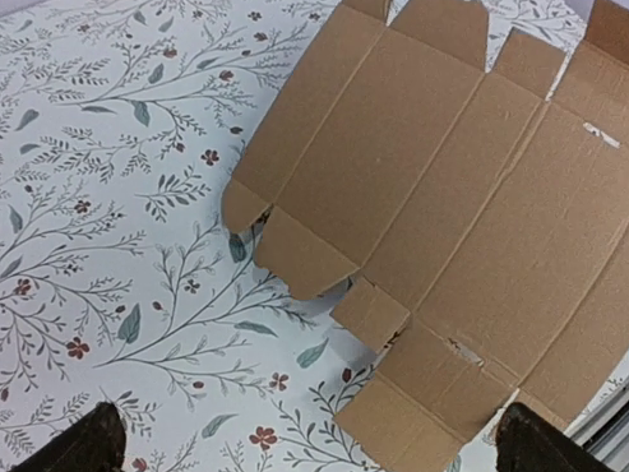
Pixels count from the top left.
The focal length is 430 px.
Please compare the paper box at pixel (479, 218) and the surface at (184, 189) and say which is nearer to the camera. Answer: The paper box at pixel (479, 218) is the nearer one.
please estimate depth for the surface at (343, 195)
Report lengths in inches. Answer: The camera is 12.0in from the surface at (343, 195).
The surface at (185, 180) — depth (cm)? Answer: Around 38.0cm.
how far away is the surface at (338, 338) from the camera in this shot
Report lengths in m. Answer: Its depth is about 0.348m.
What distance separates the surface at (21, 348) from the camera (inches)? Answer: 11.7in or so.
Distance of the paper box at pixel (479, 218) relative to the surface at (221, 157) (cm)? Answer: Just about 23.9cm.
